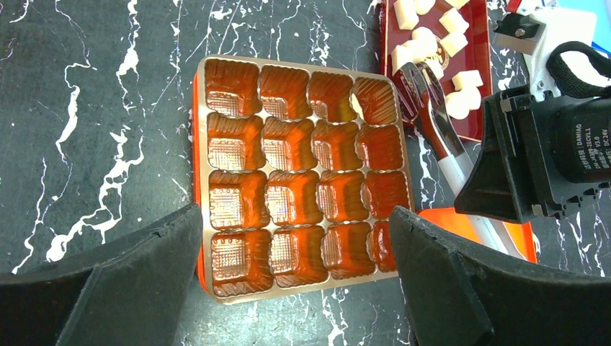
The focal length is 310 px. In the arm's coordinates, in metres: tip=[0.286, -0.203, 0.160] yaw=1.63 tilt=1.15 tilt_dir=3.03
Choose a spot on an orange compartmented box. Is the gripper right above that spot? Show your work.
Orange compartmented box: pixel (302, 174)
Going straight down, the gripper lands at: (252, 226)
Error right in the picture: about 0.042 m
Error up in the picture: about 0.044 m
Picture right, in the arm's axes = (cos(yaw), sin(yaw)) = (cos(1.63), sin(1.63)) = (-0.059, 0.998)
Picture up, in the arm's axes = (-sin(yaw), cos(yaw)) = (-0.998, -0.059)
Move = error right * picture right + error up * picture up = 0.042 * (-0.059, 0.998) + 0.044 * (-0.998, -0.059) = (-0.046, 0.039) m
Target = tip + move = (0.286, -0.203) + (-0.046, 0.039) = (0.240, -0.164) m
Distance to move = sqrt((-0.046)^2 + 0.039^2) = 0.060 m
Lined up (within 0.02 m)? 0.060 >= 0.02, so no
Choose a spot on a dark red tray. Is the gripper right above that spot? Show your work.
Dark red tray: pixel (472, 59)
Going straight down, the gripper lands at: (252, 226)
Error right in the picture: about 0.309 m
Error up in the picture: about 0.241 m
Picture right, in the arm's axes = (cos(yaw), sin(yaw)) = (cos(1.63), sin(1.63)) = (-0.059, 0.998)
Picture up, in the arm's axes = (-sin(yaw), cos(yaw)) = (-0.998, -0.059)
Move = error right * picture right + error up * picture up = 0.309 * (-0.059, 0.998) + 0.241 * (-0.998, -0.059) = (-0.259, 0.294) m
Target = tip + move = (0.286, -0.203) + (-0.259, 0.294) = (0.027, 0.091) m
Distance to move = sqrt((-0.259)^2 + 0.294^2) = 0.392 m
Lined up (within 0.02 m)? 0.392 >= 0.02, so no
